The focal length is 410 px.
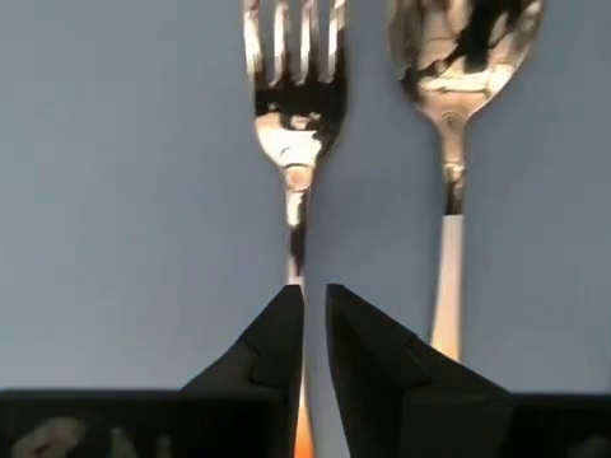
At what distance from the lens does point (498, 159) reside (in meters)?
0.110

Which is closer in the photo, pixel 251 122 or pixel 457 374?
pixel 457 374

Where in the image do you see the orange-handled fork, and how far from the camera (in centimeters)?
(294, 76), 10.7 centimeters

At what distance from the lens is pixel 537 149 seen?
109 millimetres

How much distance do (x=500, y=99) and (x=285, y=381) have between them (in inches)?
3.50

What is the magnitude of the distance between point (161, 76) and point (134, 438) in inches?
4.11

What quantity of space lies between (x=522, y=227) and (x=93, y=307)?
0.133 meters

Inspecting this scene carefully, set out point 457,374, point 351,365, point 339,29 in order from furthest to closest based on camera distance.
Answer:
1. point 339,29
2. point 351,365
3. point 457,374

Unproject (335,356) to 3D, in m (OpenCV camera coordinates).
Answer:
(0.007, 0.029, 0.095)

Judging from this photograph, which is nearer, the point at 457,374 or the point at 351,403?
the point at 457,374

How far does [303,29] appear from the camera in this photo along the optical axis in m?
0.105

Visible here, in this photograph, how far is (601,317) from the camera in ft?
0.386

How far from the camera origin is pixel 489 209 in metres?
0.113

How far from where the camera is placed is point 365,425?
3.00 inches

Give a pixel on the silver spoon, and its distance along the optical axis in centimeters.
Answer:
(460, 57), 9.8 centimeters

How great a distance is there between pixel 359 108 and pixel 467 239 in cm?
4.6

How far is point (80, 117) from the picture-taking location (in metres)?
0.118

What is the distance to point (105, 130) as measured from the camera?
0.119m

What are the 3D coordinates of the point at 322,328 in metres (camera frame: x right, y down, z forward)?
(0.005, 0.030, 0.126)
